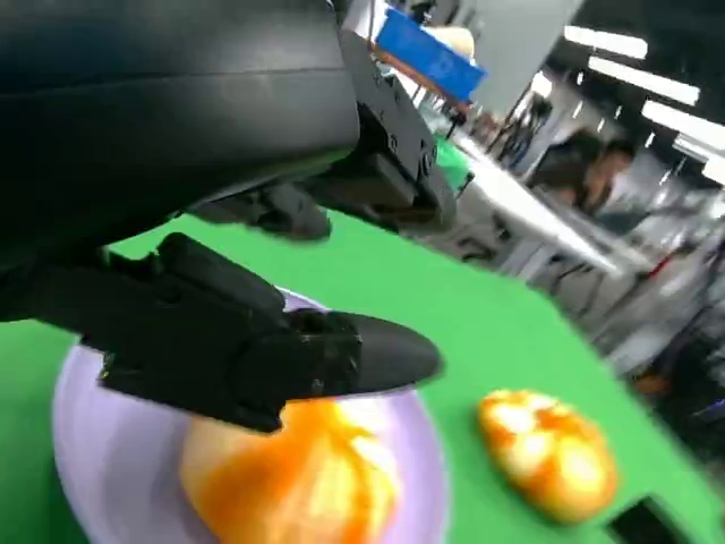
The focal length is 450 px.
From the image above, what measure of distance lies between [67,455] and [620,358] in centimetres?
272.9

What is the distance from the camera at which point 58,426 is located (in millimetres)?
156

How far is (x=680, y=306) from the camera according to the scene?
2.208 m

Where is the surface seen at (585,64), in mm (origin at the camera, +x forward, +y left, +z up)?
(4143, -2029, 1976)

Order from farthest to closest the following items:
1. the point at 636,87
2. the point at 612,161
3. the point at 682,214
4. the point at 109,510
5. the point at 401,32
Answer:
the point at 636,87
the point at 612,161
the point at 682,214
the point at 401,32
the point at 109,510

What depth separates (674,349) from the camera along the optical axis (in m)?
2.355

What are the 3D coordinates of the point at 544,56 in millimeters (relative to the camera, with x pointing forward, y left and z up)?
(1122, -445, 554)

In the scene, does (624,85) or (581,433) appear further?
(624,85)

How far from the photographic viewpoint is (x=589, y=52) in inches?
160.98

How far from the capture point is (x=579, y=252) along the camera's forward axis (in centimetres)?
116.6

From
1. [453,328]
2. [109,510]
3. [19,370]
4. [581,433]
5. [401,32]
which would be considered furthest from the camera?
[401,32]

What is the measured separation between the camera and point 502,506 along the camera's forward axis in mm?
285

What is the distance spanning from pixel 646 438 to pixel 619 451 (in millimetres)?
91

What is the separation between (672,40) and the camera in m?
3.798

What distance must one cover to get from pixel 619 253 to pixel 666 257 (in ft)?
0.760

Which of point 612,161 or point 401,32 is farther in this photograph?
point 612,161

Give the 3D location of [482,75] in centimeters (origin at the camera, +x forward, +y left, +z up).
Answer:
(92.2, -23.5, 41.4)

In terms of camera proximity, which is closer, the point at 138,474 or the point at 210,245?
the point at 138,474

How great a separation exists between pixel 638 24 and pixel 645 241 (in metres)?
2.652

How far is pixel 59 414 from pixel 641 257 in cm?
275.1

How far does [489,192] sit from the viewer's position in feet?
3.731

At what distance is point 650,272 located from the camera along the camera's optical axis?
238.0 centimetres

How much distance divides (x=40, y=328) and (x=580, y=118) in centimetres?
495.9
